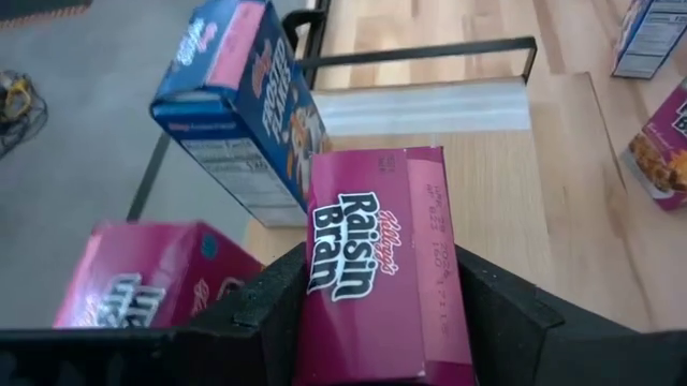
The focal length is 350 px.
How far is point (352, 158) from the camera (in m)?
0.093
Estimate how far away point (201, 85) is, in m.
0.137
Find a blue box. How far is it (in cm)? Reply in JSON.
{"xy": [655, 21], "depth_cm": 34.8}
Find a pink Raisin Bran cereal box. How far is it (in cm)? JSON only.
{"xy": [384, 327], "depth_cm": 7.2}
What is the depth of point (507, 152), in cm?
23.4
